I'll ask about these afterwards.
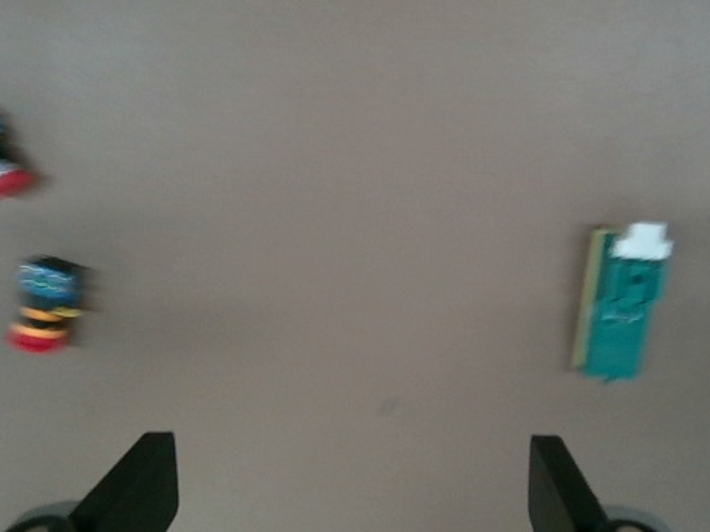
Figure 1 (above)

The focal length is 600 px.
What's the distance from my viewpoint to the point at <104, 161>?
500mm
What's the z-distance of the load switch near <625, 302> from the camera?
456mm
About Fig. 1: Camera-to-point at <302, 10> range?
463mm
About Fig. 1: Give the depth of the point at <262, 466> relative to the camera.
556mm
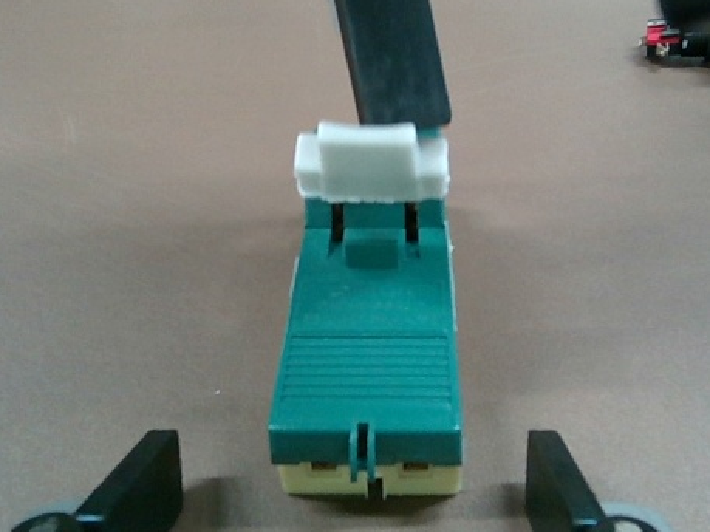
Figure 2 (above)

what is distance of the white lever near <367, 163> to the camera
156mm
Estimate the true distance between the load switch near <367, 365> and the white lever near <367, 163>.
52mm
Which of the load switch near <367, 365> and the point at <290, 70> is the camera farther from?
the point at <290, 70>
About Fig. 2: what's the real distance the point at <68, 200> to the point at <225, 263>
87mm
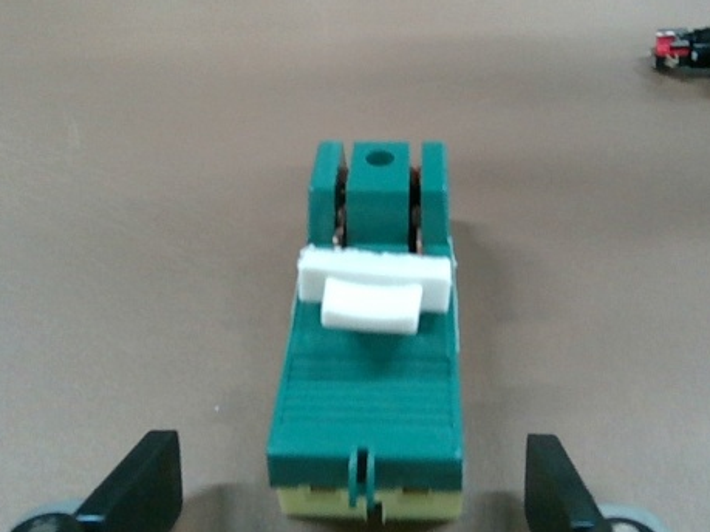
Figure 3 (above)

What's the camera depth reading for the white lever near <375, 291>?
156mm
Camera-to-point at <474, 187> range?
252mm
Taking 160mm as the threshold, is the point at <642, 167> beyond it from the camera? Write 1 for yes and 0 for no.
1
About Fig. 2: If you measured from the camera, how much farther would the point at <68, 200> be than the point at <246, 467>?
97mm
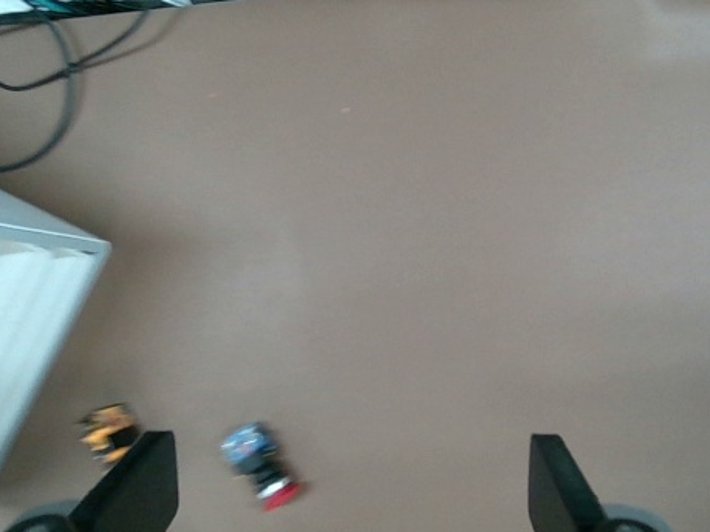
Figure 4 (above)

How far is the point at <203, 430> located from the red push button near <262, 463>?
73mm
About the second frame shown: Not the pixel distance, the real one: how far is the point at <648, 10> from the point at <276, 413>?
389mm
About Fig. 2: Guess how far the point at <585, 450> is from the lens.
157mm
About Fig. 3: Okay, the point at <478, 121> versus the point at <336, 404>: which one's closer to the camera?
the point at <336, 404>
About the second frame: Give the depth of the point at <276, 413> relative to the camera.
139mm
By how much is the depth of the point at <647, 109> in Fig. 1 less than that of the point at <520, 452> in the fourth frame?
99mm
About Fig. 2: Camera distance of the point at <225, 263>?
222mm
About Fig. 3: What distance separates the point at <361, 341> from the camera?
155mm
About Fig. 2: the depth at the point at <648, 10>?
387mm
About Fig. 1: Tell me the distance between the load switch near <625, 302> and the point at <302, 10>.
341mm
